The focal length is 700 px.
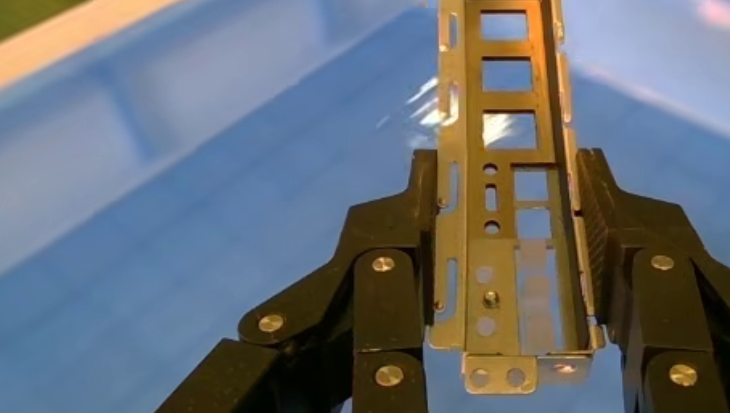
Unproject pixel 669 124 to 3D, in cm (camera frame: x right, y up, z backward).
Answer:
(15.4, 4.1, -33.4)

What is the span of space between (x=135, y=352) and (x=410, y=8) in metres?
0.260

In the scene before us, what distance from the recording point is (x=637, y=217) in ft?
0.429

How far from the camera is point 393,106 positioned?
37.2cm

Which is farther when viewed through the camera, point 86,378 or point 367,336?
point 86,378

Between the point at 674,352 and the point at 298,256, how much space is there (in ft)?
0.751

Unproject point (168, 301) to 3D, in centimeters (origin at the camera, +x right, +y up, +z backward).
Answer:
(-7.9, -3.9, -30.4)

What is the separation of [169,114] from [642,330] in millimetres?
293

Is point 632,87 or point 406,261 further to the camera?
point 632,87

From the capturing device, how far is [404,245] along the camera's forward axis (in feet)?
0.415

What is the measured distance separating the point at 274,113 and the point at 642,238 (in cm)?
28.1

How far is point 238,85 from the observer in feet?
1.222

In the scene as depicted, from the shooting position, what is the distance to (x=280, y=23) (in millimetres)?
374

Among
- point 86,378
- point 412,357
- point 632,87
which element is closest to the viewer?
point 412,357

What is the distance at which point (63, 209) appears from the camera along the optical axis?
335 millimetres

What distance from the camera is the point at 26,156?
1.029 ft

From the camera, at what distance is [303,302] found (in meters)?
0.118

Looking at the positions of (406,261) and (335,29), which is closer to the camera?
(406,261)

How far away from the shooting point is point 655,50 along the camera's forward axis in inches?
13.15

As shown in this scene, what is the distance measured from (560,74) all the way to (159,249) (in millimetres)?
216

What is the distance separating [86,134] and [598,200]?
0.255 meters

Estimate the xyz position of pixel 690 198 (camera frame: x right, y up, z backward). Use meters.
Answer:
(0.148, 0.003, -0.300)

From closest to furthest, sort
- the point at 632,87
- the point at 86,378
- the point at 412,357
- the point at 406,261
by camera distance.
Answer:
the point at 412,357 → the point at 406,261 → the point at 86,378 → the point at 632,87
